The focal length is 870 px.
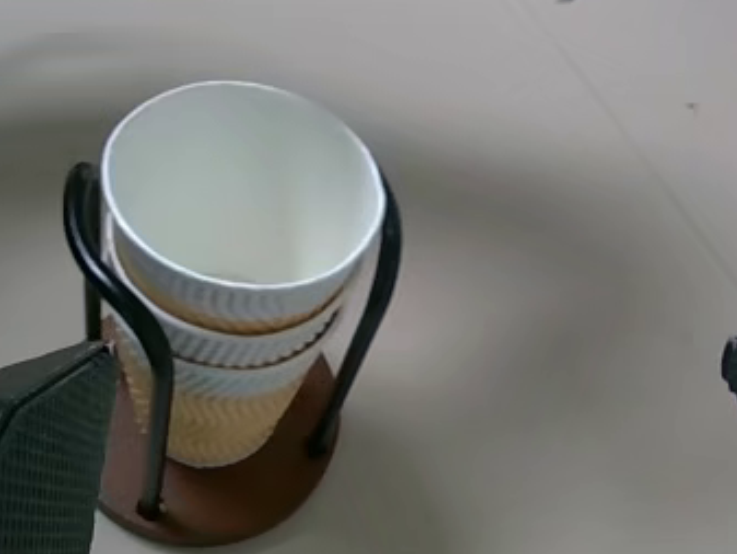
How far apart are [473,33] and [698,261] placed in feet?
0.59

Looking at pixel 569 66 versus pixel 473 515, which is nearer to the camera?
pixel 473 515

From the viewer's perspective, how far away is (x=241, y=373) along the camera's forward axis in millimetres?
231

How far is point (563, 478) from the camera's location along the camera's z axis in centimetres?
34.6

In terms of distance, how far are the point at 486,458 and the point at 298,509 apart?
79 millimetres

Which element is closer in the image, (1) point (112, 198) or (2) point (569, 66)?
(1) point (112, 198)

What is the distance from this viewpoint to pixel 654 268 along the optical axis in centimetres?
43.1

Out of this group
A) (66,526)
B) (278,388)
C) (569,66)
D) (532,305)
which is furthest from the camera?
(569,66)

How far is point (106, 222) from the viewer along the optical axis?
0.21 m

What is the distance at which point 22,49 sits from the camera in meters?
0.41

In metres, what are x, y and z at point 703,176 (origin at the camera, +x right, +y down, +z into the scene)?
(0.183, -0.055, 0.481)

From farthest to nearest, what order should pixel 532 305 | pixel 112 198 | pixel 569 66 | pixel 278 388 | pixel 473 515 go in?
pixel 569 66 → pixel 532 305 → pixel 473 515 → pixel 278 388 → pixel 112 198

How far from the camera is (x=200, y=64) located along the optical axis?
0.43 m

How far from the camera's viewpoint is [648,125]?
1.619 ft

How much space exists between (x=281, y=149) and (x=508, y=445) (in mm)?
169

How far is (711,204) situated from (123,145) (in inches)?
13.90

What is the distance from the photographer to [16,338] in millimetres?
325

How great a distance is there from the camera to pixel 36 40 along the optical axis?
16.26 inches

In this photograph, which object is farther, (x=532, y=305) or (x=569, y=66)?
(x=569, y=66)

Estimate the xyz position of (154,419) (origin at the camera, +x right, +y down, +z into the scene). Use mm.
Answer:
(-59, 39, 233)

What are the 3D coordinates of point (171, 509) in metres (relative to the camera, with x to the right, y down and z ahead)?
(-0.068, 0.080, 0.296)

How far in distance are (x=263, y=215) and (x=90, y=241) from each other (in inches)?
2.25

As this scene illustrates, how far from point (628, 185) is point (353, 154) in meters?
0.27
